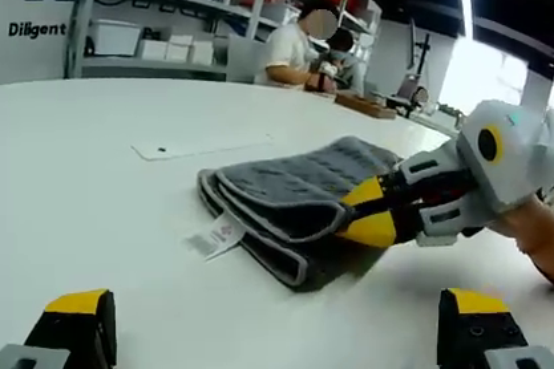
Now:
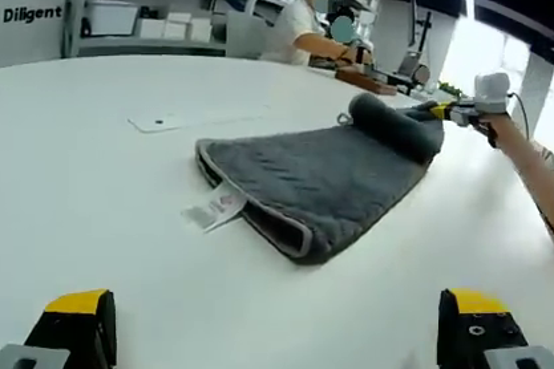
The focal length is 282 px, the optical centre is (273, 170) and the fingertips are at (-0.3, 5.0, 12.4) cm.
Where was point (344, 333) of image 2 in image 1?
[338, 354]
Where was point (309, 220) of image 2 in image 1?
[304, 250]
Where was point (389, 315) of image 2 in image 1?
[382, 336]
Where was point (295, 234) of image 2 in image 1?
[291, 263]
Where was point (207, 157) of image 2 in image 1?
[209, 187]
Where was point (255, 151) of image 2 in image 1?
[255, 182]
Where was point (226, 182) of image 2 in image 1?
[227, 213]
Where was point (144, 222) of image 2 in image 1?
[147, 249]
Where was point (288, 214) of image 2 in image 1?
[285, 244]
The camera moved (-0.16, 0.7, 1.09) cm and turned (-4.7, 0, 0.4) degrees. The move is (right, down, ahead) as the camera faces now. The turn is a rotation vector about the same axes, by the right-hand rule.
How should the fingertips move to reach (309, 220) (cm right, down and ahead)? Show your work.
In image 1: (304, 250)
Lens distortion: small
With the camera's turn undone = (304, 250) rotated by (4.7, 0, -0.4) degrees = (304, 225)
Disparity in x = 304 - 309 = -5 px, too small to triangulate
Estimated depth: about 20.3 cm
Right of the camera = (x - centre x) * depth / focal length = (309 - 273) * 20.3 / 282 = 2.6 cm
Down from the camera = (y - centre y) * depth / focal length = (220 - 170) * 20.3 / 282 = 3.6 cm
Offset = (right, down, depth) - fingertips = (2.6, 3.6, 20.3) - (-0.3, 5.0, 12.4) = (2.9, -1.4, 7.9) cm
Between the fingers? no
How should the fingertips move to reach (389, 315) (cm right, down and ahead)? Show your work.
In image 1: (382, 336)
Lens distortion: too large to triangulate
Estimated depth: about 15.3 cm
Right of the camera: about 7.5 cm
Down from the camera: about 9.3 cm
Offset = (right, down, depth) - fingertips = (7.5, 9.3, 15.3) - (-0.3, 5.0, 12.4) = (7.8, 4.3, 2.9) cm
Between the fingers? no
